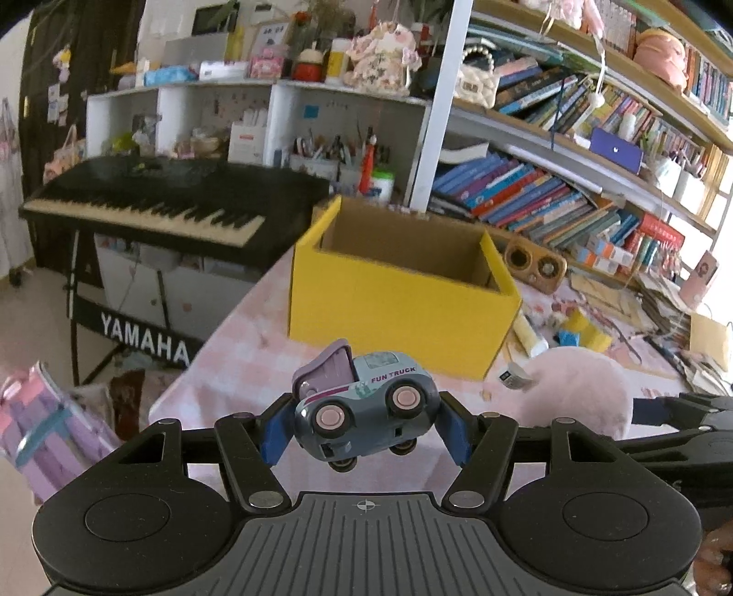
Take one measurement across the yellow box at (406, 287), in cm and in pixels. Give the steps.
True size ≈ 23.0 cm
Edge pixels: (293, 263), (518, 311)
Apparent size = √((518 - 293)² + (311 - 263)²) = 230 px
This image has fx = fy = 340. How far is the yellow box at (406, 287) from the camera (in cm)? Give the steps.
Distance from the camera = focal length × true size / apparent size = 340 × 23.0 / 230 = 34.0 cm
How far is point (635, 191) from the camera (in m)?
0.761
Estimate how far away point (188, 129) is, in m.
0.900
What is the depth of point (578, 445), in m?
0.078
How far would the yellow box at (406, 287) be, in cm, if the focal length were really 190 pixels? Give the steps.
Distance from the camera = focal length × true size / apparent size = 190 × 23.0 / 230 = 19.0 cm
